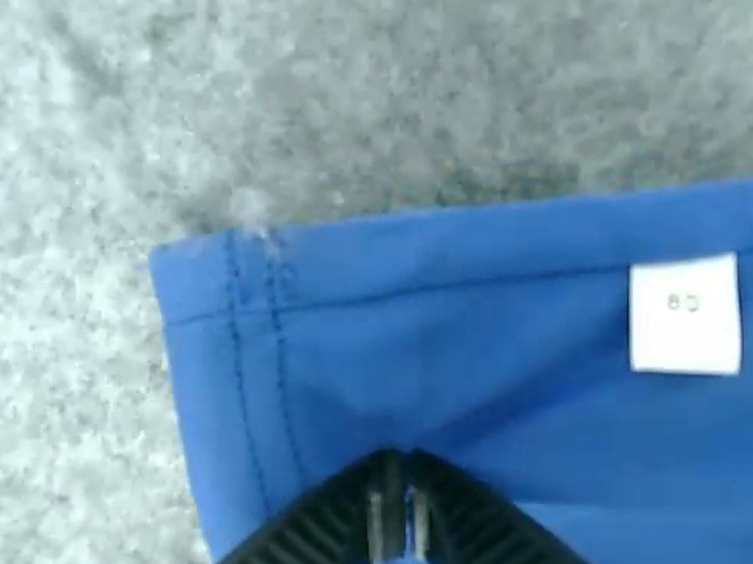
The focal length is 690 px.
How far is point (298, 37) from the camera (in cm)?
10.0
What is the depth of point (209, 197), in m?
0.11
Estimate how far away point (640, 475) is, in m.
0.11
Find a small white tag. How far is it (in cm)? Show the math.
Pixel: (686, 332)
Endpoints: (686, 262), (686, 372)
Span in the image = 372 - 262 = 110 px
Physical span ~ 1.7 cm
Depth = focal length * physical span / span in the image = 690 * 1.7 / 110 = 10.7 cm
